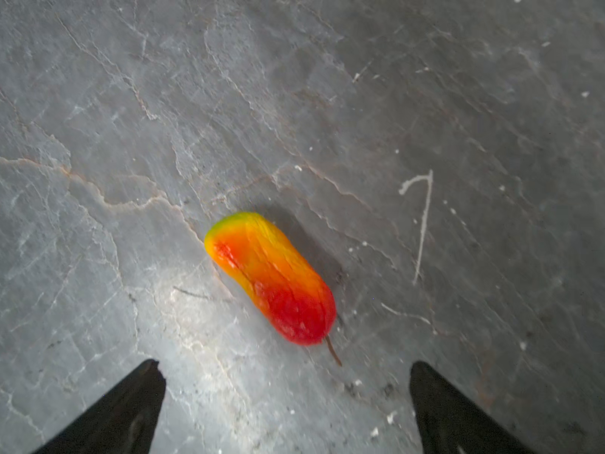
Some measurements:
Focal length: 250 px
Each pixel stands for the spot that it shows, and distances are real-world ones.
What distance is there between the spot at pixel (279,130) and the spot at pixel (127,411)? Answer in a sentence. Going straight from the spot at pixel (279,130) to the spot at pixel (127,411) covers 146 millimetres.
I'd like the distance from the camera to the spot at pixel (131,117). Answer in a sentence. The estimated depth of the spot at pixel (131,117) from the camera is 160 millimetres.
Is it the spot at pixel (400,299) or the spot at pixel (127,411) that's farther from the camera? Answer in a sentence. Of the spot at pixel (400,299) and the spot at pixel (127,411), the one farther from the camera is the spot at pixel (400,299).
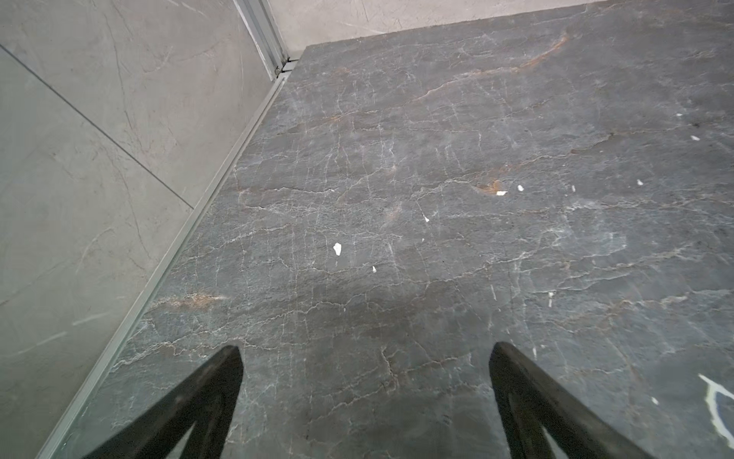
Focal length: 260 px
What distance is there between the spot at pixel (229,252) and the spot at pixel (653,354)? Answer in a sentence. Going straight from the spot at pixel (229,252) to the spot at pixel (653,354) covers 278 millimetres.
I'd like the distance from the camera to the spot at pixel (229,252). Answer in a sentence. The estimated depth of the spot at pixel (229,252) from the camera is 221 millimetres.
Is it the spot at pixel (477,201) or the spot at pixel (670,43) that's farther from the camera? Answer in a sentence. Of the spot at pixel (477,201) and the spot at pixel (670,43), the one farther from the camera is the spot at pixel (670,43).
